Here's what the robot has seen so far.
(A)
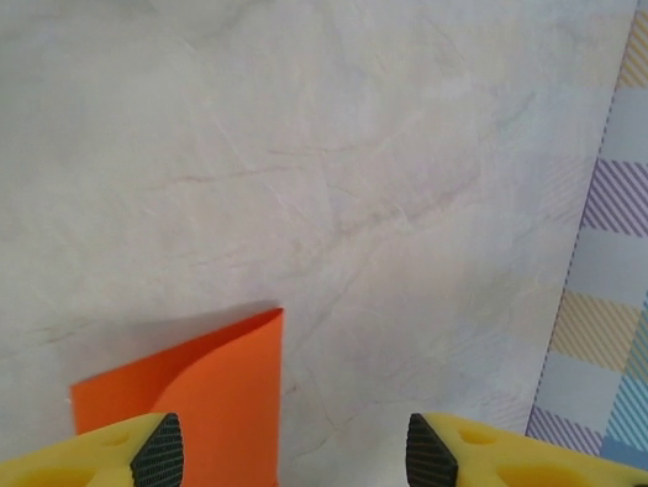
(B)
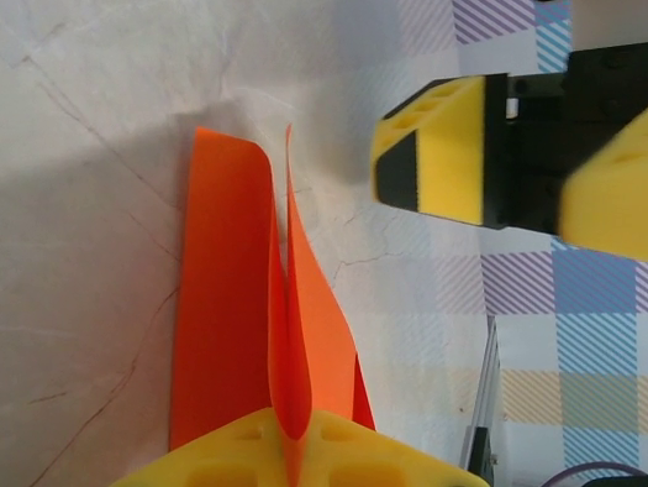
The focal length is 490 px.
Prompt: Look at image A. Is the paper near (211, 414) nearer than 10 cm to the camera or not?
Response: no

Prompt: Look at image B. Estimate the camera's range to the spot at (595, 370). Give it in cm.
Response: 65 cm

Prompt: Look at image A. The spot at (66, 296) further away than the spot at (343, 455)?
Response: no

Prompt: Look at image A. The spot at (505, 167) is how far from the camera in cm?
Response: 38 cm

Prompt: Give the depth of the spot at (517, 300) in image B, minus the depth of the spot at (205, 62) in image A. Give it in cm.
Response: 50 cm

